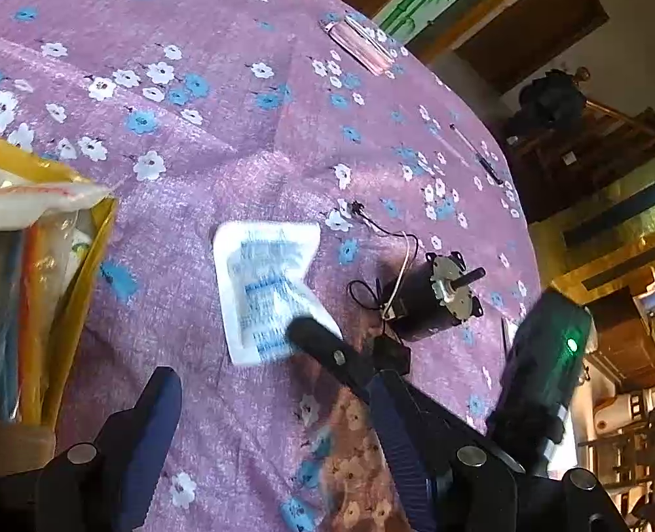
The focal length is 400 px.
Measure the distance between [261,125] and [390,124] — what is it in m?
0.21

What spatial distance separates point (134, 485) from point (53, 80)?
25.6cm

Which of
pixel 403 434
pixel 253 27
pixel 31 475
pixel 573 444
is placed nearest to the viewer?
pixel 31 475

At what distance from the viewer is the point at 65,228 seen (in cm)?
13.8

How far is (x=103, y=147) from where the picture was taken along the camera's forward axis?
8.30 inches

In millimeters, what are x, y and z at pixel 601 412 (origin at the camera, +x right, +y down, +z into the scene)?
(2428, 1209, 2740)

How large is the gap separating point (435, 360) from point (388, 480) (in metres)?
0.12

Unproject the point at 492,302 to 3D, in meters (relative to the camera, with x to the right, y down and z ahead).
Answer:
(0.196, 0.041, 0.450)

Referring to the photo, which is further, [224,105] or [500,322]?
[500,322]

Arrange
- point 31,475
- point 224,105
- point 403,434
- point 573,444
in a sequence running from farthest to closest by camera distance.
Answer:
point 573,444 > point 224,105 > point 403,434 > point 31,475

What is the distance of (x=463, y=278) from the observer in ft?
0.93

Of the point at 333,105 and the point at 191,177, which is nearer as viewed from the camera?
the point at 191,177

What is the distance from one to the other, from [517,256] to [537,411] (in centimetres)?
47.4

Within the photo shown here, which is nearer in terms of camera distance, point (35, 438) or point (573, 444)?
point (35, 438)

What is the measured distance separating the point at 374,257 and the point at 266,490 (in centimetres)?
20.0

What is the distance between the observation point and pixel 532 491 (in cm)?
7.2

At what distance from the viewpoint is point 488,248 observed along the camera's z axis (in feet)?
1.66

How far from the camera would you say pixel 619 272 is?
1830 millimetres

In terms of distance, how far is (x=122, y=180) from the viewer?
21.1 cm

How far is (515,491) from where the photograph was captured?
66 millimetres

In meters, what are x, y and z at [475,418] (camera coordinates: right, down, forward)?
(0.144, 0.141, 0.346)

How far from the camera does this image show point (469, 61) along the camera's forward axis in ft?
13.42

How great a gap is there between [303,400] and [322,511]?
0.231 ft
